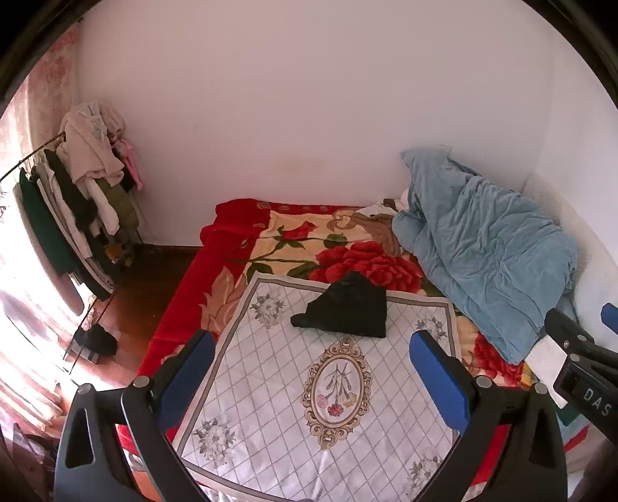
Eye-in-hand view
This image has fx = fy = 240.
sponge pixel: Not in this picture
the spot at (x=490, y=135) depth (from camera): 34.3 in
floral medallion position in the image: (x=309, y=406)
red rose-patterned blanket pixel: (x=301, y=247)
